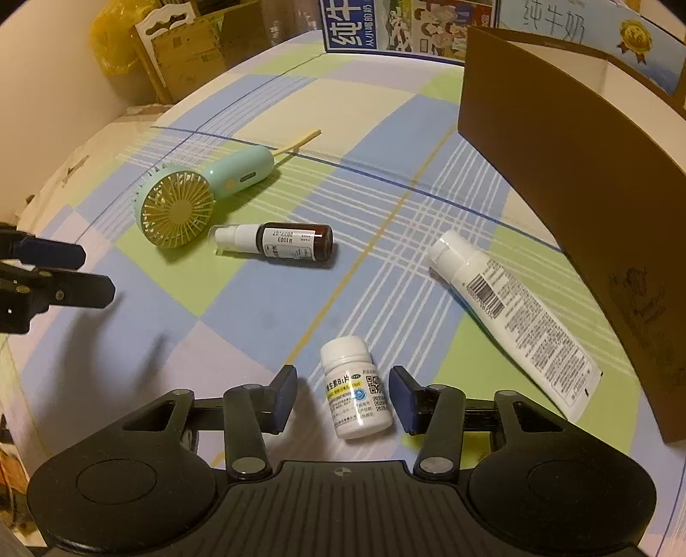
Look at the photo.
If someone who confuses left with right were asked to point at the object on the right here, which would they point at, the white tube at (506,308) or the small white pill bottle at (356,397)?
Answer:
The small white pill bottle.
If the small white pill bottle at (356,397) slid into the white tube at (506,308), which way would the white tube at (506,308) get knocked from the camera's view, left or right?
Answer:
Right.
In top-left-origin pixel coordinates, would checking whether the y of the fan at (175,198) is below the y of the small white pill bottle at (356,397) numerically return true?
Answer:
Yes.
